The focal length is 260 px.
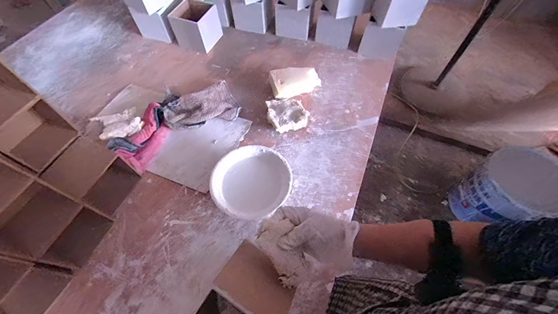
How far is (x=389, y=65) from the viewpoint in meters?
0.824

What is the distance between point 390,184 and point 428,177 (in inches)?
8.63

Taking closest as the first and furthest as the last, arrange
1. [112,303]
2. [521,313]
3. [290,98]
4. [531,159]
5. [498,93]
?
[521,313]
[112,303]
[290,98]
[531,159]
[498,93]

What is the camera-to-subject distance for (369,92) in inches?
29.47

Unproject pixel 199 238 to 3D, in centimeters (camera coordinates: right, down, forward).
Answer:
(-17.0, 17.4, 54.6)

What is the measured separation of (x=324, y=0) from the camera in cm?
78.6

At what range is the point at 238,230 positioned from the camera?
21.76 inches

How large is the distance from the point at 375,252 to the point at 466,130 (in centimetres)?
136.5

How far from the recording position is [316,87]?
0.755m

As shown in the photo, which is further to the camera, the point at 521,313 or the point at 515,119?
the point at 515,119

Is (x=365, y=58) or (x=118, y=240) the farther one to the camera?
(x=365, y=58)

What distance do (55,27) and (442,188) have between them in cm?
178.5

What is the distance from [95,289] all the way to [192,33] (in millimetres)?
725

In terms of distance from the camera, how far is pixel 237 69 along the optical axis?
84.7cm

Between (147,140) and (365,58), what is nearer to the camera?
(147,140)

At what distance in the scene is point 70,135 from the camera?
54.9cm

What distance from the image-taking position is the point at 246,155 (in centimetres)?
59.4

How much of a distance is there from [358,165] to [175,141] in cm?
46.4

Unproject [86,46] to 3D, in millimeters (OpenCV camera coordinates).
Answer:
(-669, -384, 891)

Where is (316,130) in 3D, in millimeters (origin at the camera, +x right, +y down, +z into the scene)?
(100, -70, 682)

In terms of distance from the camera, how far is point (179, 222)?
56.5cm

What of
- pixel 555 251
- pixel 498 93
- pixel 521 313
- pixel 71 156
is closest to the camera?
pixel 521 313

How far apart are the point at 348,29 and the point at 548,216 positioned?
3.187 ft
